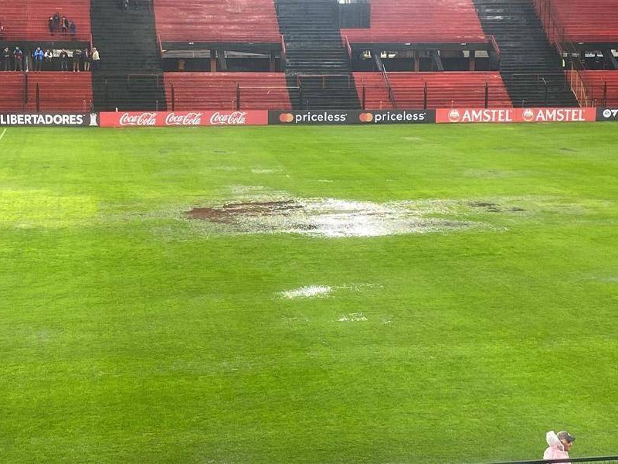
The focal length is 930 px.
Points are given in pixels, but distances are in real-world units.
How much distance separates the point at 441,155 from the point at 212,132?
14796 millimetres

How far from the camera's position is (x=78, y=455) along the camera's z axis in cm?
1217

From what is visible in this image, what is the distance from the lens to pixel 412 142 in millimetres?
47137

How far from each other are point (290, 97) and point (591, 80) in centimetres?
2203

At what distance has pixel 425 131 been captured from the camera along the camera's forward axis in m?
52.7

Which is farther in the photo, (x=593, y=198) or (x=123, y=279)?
(x=593, y=198)

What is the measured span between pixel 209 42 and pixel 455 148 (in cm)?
2750

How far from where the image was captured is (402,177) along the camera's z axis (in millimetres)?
35935

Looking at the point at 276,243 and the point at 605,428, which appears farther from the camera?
the point at 276,243

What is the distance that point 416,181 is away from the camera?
115 ft

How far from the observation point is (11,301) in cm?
1906

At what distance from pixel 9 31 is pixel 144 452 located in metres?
57.7

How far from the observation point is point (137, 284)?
67.4ft

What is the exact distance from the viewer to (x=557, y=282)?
2074cm

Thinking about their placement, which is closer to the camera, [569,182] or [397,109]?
[569,182]

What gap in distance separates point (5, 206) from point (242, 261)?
417 inches

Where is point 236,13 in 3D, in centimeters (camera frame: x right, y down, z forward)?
(-546, -1650, 7050)

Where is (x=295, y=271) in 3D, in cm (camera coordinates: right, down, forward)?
(-32, 91, 2183)

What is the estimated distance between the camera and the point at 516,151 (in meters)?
43.7

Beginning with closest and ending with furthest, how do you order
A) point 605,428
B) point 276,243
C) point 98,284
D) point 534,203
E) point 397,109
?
1. point 605,428
2. point 98,284
3. point 276,243
4. point 534,203
5. point 397,109

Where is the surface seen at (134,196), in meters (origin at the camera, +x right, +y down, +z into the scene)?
(-5.94, -1.19, 31.67)

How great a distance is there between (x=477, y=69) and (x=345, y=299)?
54.3m

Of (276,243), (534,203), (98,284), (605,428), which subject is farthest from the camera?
(534,203)
